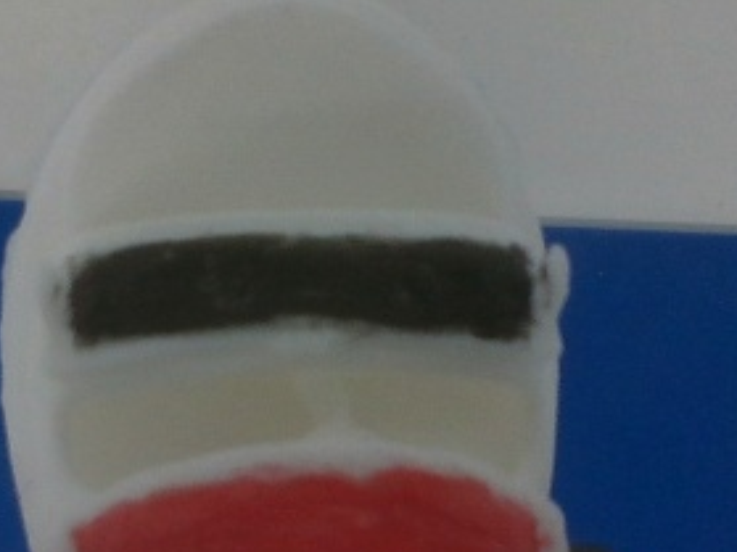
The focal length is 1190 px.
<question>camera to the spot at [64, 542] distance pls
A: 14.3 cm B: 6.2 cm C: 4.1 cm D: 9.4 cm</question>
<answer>D</answer>
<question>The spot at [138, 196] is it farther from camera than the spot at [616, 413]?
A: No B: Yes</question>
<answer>A</answer>
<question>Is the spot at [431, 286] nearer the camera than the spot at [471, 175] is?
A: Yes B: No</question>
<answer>A</answer>
